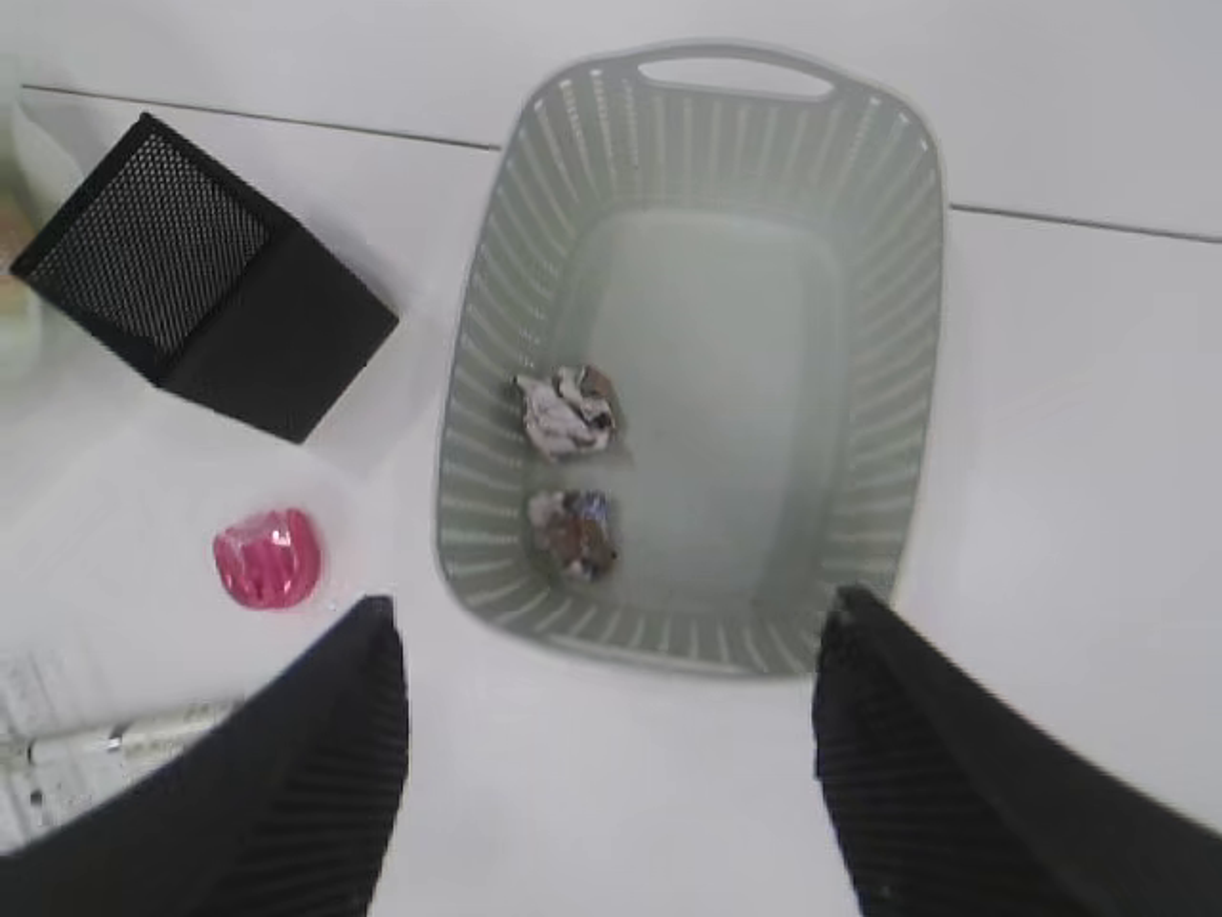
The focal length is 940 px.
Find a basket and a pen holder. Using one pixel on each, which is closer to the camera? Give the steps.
Basket: pixel (718, 247), depth ≈ 40.6 cm
Pen holder: pixel (167, 256), depth ≈ 33.4 cm
Comparison: 33.4 < 40.6
Closer to the camera: pen holder
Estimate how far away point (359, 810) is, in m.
0.098
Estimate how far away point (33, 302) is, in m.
0.398
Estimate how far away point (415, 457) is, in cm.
40.3
